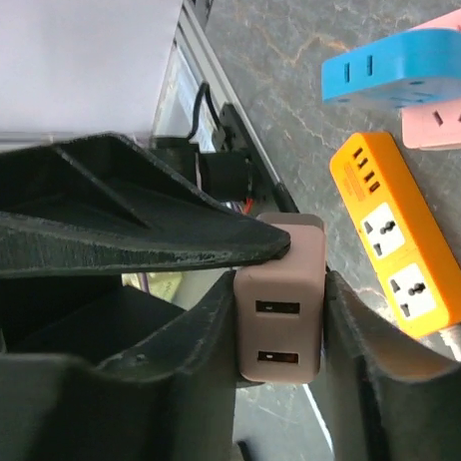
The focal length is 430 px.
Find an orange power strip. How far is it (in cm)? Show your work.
Location: (416, 267)
Edges: (357, 134), (444, 328)
Apparent size = sqrt((444 - 357)**2 + (328 - 134)**2) = 213 px
True size ~ 15.5 cm
Distance from the camera = focal length * true size / apparent size = 430 * 15.5 / 213 = 31.3 cm
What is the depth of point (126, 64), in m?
0.69
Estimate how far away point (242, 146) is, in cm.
52.9
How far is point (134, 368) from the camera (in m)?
0.07
